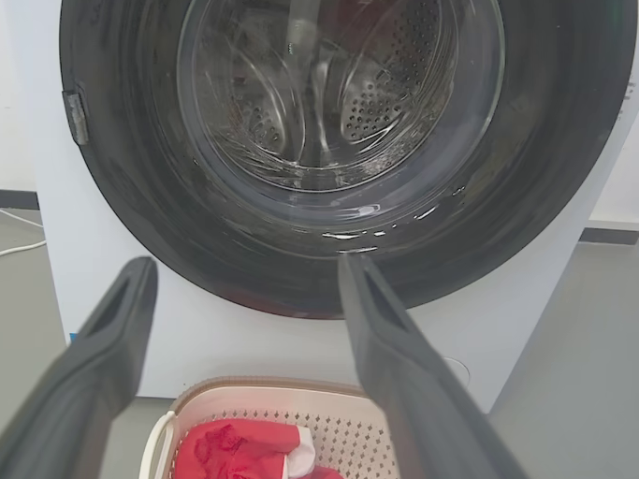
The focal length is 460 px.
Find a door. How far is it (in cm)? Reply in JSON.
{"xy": [123, 62], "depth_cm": 40.5}
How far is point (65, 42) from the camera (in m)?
0.391
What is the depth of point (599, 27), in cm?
36.4
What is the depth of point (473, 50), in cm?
43.1
